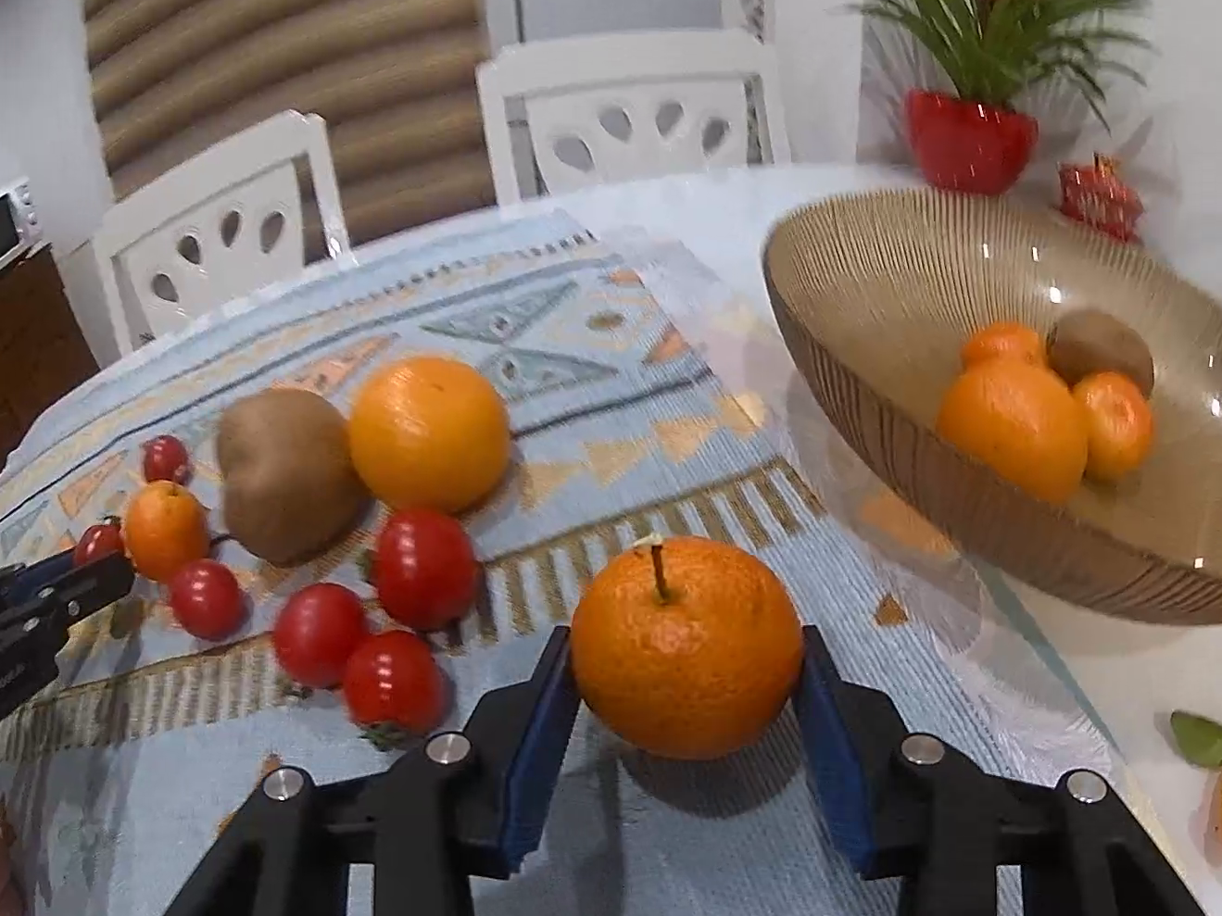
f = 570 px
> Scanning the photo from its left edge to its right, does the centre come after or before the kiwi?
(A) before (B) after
A
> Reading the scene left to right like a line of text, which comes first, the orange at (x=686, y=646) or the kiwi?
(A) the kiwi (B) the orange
B
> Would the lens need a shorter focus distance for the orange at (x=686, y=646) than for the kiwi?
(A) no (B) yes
B
